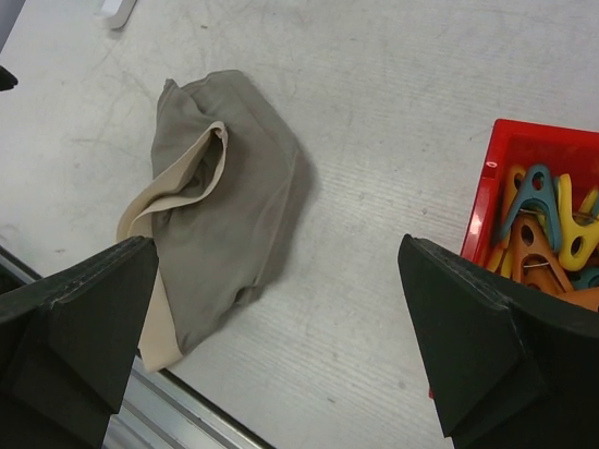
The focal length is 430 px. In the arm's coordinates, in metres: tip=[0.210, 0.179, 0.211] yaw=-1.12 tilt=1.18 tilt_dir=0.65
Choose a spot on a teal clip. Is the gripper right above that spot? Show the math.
Teal clip: at (537, 198)
Where the gripper would land: (391, 276)
Gap right in the image ≈ 0.102 m
Gap up in the image ≈ 0.041 m
Image right, in the arm's axes = (cos(yaw), sin(yaw)) = (cos(-1.12), sin(-1.12)) = (0.436, -0.900)
Image up, in the arm's axes = (-sin(yaw), cos(yaw)) = (0.900, 0.436)
Move = gap right × image right + gap up × image up = 0.102 × (0.436, -0.900) + 0.041 × (0.900, 0.436) = (0.081, -0.074) m
Goal = tip + move = (0.210, 0.179) + (0.081, -0.074) = (0.291, 0.105) m
Distance to move = √(0.081² + (-0.074)²) = 0.110 m
Lined up (within 0.02 m)? 0.110 ≥ 0.02, so no
